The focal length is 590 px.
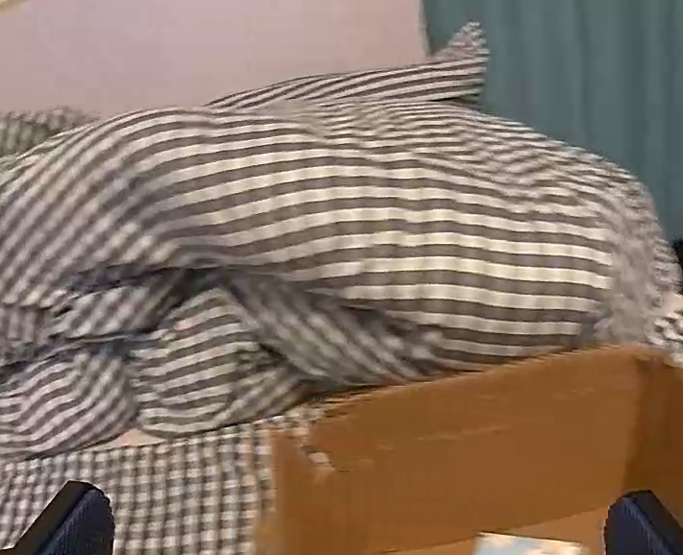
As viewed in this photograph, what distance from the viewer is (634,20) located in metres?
1.417

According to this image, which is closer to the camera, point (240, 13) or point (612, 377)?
point (612, 377)

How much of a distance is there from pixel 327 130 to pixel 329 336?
162 mm

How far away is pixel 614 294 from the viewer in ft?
1.315

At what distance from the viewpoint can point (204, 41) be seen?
1275mm

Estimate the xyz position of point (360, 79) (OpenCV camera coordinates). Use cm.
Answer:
(3.0, -32.8, 94.6)

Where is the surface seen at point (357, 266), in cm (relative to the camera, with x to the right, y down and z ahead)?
(1.1, -0.7, 39.5)

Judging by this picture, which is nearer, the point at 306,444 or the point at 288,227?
the point at 306,444

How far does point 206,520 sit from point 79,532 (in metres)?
0.430

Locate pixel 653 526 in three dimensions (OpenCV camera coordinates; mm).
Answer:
(56, 44, 90)

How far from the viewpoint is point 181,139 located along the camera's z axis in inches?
17.60

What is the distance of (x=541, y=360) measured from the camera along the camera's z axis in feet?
1.150

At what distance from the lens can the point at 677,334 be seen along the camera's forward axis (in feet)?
1.718

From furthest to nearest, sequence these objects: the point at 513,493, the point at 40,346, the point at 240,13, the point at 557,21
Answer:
the point at 557,21 → the point at 240,13 → the point at 40,346 → the point at 513,493

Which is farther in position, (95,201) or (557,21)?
(557,21)

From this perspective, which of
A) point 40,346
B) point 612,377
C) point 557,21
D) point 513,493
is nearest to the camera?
point 612,377

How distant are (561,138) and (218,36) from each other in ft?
3.058

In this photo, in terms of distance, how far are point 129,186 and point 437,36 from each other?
1.108m

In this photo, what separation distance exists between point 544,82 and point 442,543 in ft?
4.442

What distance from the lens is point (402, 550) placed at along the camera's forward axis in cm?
40.9

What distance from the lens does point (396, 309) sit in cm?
39.1

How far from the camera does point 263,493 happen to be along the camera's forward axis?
0.508 meters

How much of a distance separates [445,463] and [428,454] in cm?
1.4
